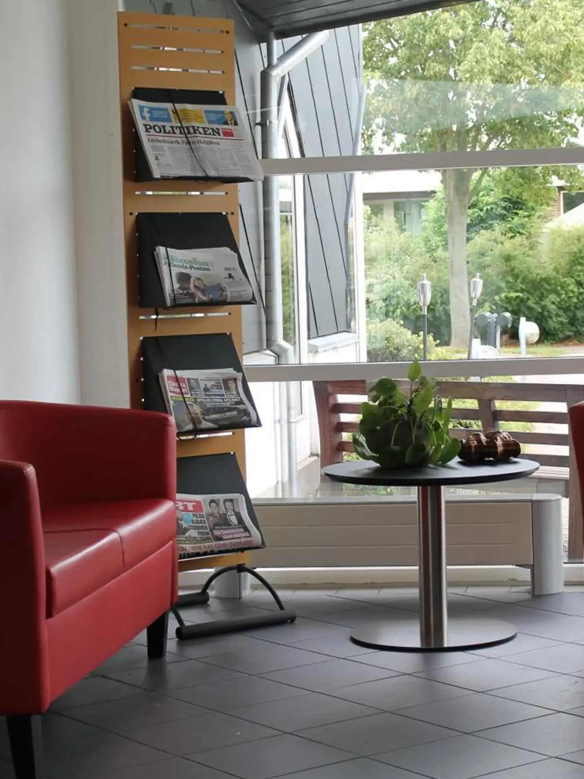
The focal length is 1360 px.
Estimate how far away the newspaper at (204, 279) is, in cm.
501.2
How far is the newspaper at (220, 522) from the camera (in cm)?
501.6
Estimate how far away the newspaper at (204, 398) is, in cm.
503.5
